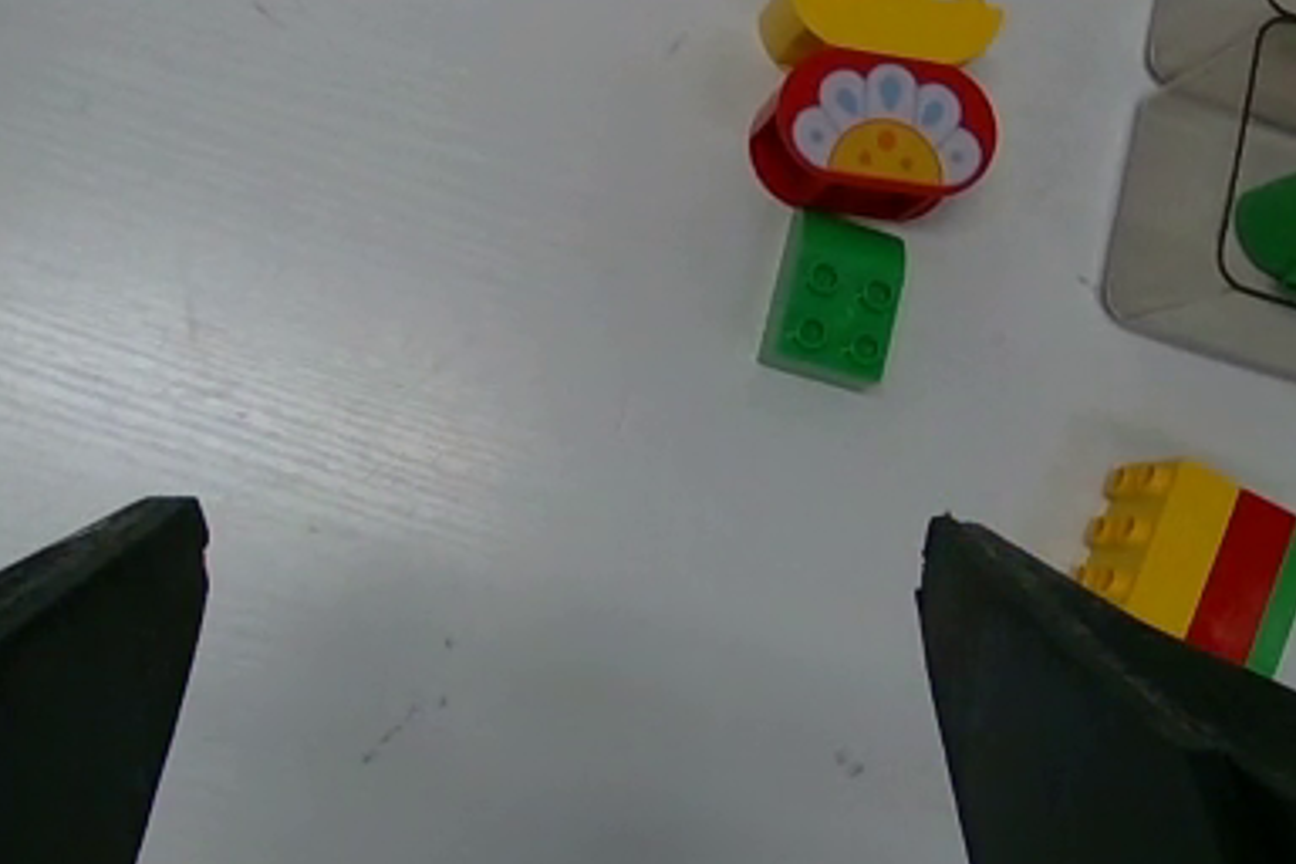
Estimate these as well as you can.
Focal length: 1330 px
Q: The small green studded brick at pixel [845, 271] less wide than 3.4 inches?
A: Yes
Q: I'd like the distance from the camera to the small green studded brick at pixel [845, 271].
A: 14.5 inches
